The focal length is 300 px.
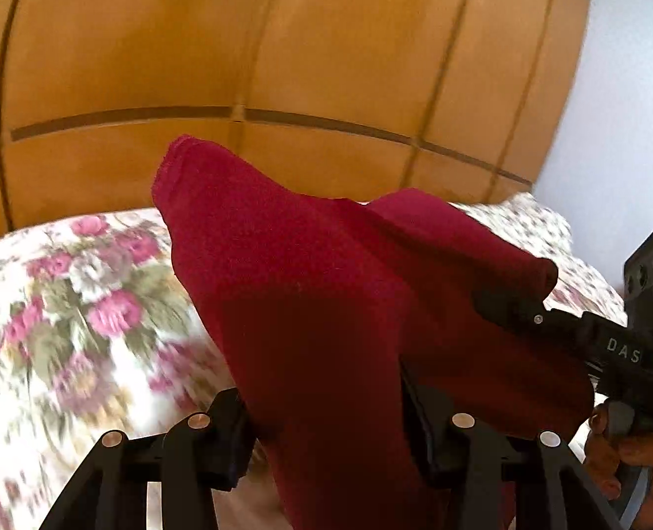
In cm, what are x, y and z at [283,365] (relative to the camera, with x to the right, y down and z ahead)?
(-1.3, 2.9, 8.6)

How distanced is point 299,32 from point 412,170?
390mm

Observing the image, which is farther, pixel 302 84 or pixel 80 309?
pixel 302 84

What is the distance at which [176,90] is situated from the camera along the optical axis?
0.337 meters

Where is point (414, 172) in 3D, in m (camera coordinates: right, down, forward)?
(0.197, -0.212, 0.651)

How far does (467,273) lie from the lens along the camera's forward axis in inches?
6.29

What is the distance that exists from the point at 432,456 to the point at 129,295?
271mm

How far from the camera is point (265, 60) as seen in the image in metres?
0.373

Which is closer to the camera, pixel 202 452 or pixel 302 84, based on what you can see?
pixel 202 452

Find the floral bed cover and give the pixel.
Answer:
[60, 314]

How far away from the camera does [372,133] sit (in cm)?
54.0

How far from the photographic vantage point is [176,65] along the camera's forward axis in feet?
1.034

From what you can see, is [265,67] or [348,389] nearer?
[348,389]

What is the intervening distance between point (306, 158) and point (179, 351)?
39.8 centimetres

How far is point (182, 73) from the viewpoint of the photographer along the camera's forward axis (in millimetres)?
326

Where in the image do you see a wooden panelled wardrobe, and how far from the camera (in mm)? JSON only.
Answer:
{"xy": [232, 57], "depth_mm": 347}

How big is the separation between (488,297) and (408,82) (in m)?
0.513

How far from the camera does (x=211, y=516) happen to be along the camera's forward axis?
44 millimetres

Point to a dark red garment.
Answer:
[311,294]

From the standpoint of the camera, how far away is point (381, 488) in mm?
71

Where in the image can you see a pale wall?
(652, 106)
